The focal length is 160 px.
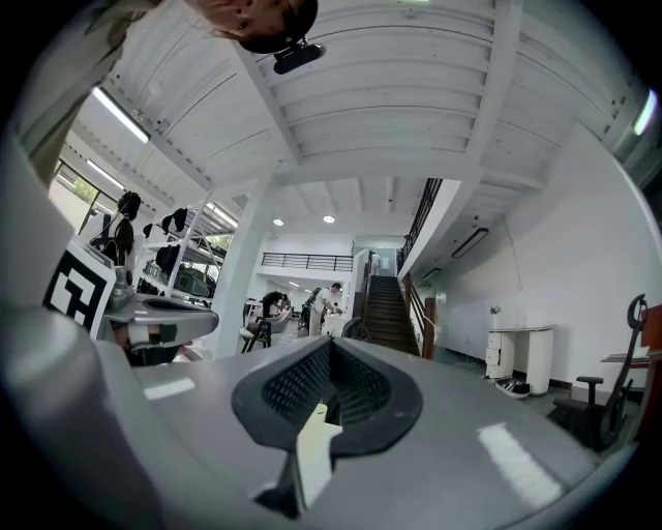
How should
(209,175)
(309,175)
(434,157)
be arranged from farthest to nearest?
(209,175)
(309,175)
(434,157)

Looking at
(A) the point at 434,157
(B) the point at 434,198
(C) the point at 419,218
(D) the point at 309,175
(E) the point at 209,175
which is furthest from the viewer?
(C) the point at 419,218

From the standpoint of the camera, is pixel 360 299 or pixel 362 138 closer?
pixel 362 138

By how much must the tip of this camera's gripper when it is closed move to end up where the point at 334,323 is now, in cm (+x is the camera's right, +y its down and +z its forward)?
(1.8, 125.4, 295.6)

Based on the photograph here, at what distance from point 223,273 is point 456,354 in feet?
16.184

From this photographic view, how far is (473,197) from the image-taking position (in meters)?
1.761

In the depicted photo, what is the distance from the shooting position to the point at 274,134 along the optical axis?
4.259 ft

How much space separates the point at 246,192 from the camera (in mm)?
2088

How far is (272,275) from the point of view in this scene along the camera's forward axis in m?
6.728

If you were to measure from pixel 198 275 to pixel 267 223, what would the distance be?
3.137 ft

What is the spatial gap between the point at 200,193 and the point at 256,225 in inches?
81.32

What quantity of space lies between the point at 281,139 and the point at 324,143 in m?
0.485

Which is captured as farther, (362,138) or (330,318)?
(330,318)

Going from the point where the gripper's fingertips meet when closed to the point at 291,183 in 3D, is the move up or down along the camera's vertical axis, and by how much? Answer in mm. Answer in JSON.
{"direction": "up", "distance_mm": 1064}

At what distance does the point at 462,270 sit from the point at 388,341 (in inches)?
100.32

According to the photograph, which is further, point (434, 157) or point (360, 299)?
point (360, 299)

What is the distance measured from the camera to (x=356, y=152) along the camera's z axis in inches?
61.52

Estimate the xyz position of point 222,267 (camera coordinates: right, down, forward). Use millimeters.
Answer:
(-1135, 76, 1387)

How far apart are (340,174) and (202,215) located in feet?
5.443

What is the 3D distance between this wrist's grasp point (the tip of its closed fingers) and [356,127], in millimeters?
1893

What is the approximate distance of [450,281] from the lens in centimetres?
383.3

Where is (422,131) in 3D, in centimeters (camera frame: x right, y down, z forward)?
(90.9, -131.9, 119.4)

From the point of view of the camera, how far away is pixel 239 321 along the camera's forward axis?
1377 mm

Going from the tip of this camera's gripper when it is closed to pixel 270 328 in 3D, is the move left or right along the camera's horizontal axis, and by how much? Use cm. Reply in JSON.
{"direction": "left", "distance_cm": 66.7}

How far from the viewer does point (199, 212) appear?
1.119m

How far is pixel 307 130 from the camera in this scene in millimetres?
1412

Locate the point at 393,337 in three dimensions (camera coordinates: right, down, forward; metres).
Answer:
(1.344, 1.760, 3.166)
